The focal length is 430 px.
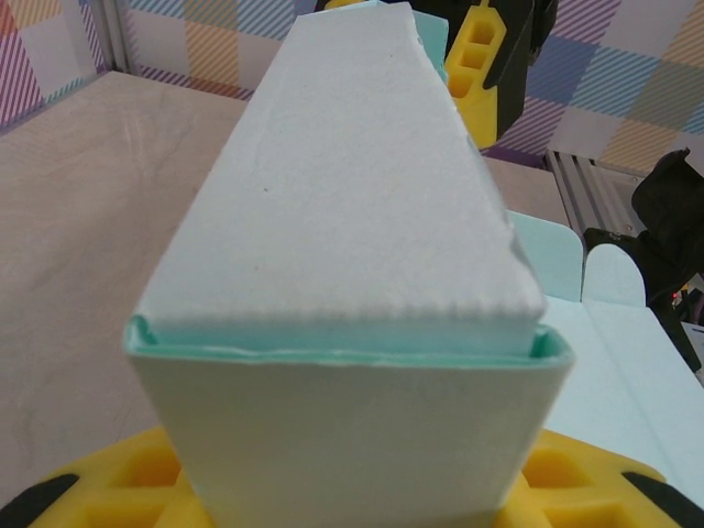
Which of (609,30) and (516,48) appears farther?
(609,30)

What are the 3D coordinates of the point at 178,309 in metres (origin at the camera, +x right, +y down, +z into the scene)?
(-0.017, 0.005, 0.045)

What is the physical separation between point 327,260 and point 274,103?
0.044m

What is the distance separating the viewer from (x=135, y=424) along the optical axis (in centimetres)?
29.8

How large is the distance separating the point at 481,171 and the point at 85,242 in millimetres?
441

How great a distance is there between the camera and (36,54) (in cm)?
57.7

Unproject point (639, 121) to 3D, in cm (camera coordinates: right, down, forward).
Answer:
(45.4, -22.2, 66.0)

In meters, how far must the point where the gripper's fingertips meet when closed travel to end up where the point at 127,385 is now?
0.282

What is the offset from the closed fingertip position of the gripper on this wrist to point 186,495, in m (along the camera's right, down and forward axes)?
(-0.022, -0.004, -0.035)

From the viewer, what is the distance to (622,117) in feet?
2.166

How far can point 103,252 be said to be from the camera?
0.406 m

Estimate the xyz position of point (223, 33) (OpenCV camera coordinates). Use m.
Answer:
(-0.195, -0.370, 0.684)

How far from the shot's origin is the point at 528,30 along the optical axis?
0.176 metres

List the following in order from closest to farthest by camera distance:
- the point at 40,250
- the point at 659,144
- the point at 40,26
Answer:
the point at 40,250 → the point at 40,26 → the point at 659,144

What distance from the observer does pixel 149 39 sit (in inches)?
27.97

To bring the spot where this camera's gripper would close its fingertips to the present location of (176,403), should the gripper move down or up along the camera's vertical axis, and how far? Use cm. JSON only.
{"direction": "up", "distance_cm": 2.0}

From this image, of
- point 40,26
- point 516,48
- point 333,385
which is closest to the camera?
point 333,385

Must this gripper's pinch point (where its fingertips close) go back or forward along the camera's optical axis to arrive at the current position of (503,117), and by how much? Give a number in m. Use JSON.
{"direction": "forward", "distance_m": 0.101}

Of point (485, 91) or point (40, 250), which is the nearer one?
point (485, 91)

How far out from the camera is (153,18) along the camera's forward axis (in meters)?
0.686

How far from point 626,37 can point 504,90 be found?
0.572m

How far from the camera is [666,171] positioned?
39.8cm

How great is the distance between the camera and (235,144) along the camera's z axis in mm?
70

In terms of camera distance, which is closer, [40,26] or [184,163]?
[184,163]

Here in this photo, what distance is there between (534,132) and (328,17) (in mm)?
668

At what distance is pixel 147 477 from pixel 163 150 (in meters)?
0.546

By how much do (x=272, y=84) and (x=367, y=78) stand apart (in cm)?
2.0
